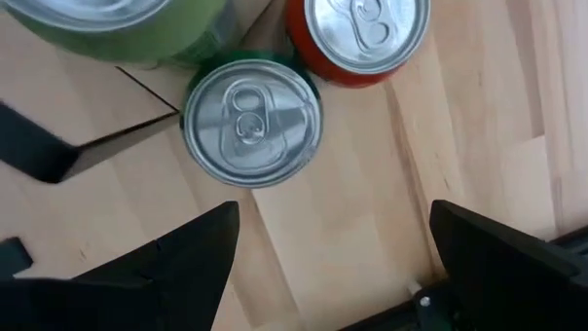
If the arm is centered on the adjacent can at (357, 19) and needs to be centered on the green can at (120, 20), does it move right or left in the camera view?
left
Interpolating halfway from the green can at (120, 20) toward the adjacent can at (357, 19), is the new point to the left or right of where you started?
right
